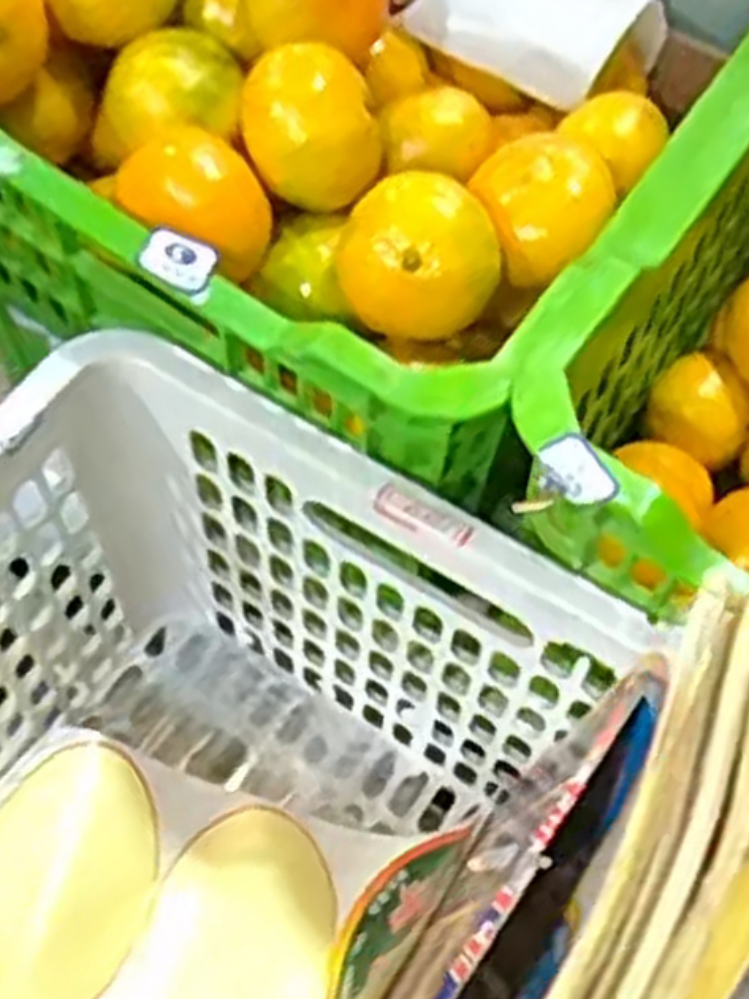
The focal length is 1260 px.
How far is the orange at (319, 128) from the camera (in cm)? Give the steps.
Edges: (314, 42), (314, 212)
Real span ≈ 6.8 cm
Span in pixels = 212 - 42 = 170 px
Distance = focal length · real span / span in pixels = 1260 · 6.8 / 170 = 50.4 cm
